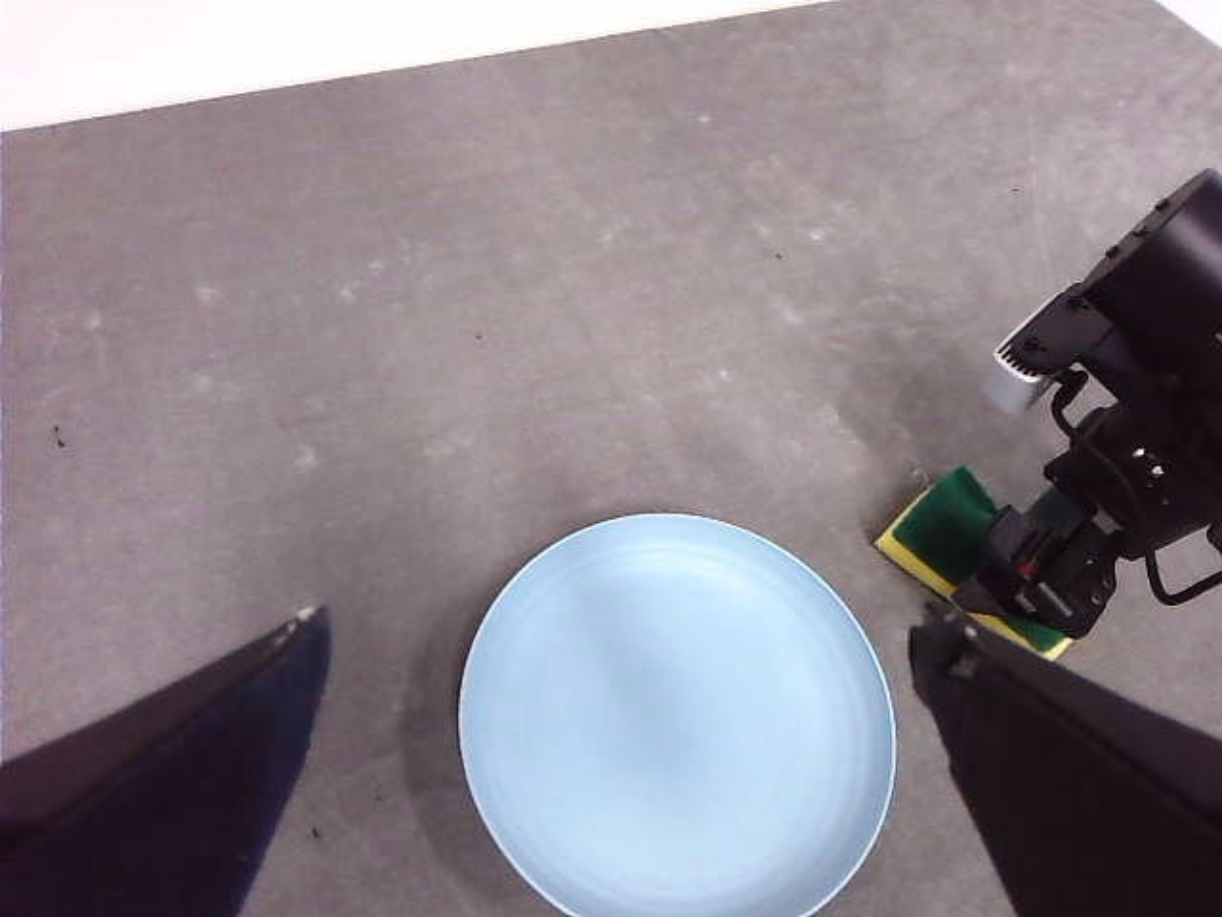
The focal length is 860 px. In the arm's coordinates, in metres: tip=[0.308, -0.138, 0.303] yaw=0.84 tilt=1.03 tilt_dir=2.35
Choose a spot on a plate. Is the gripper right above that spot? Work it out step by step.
Plate: at (680, 715)
Spot straight below the gripper: below the image
Error right in the image ≈ 0.055 m
Error up in the image ≈ 0.104 m
Image right, in the arm's axes = (cos(yaw), sin(yaw)) = (cos(0.84), sin(0.84)) = (0.667, 0.745)
Image up, in the arm's axes = (-sin(yaw), cos(yaw)) = (-0.745, 0.667)
Move = error right × image right + error up × image up = 0.055 × (0.667, 0.745) + 0.104 × (-0.745, 0.667) = (-0.041, 0.110) m
Target = tip + move = (0.308, -0.138) + (-0.041, 0.110) = (0.267, -0.028) m
Length of the move = √((-0.041)² + 0.110²) = 0.117 m
Lined up (within 0.02 m)? 0.117 ≥ 0.02, so no
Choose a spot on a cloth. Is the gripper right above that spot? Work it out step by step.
Cloth: at (944, 528)
Spot straight below the gripper: below the image
Error right in the image ≈ 0.197 m
Error up in the image ≈ 0.201 m
Image right, in the arm's axes = (cos(yaw), sin(yaw)) = (cos(0.84), sin(0.84)) = (0.667, 0.745)
Image up, in the arm's axes = (-sin(yaw), cos(yaw)) = (-0.745, 0.667)
Move = error right × image right + error up × image up = 0.197 × (0.667, 0.745) + 0.201 × (-0.745, 0.667) = (-0.018, 0.281) m
Target = tip + move = (0.308, -0.138) + (-0.018, 0.281) = (0.290, 0.143) m
Length of the move = √((-0.018)² + 0.281²) = 0.282 m
Lined up (within 0.02 m)? 0.282 ≥ 0.02, so no
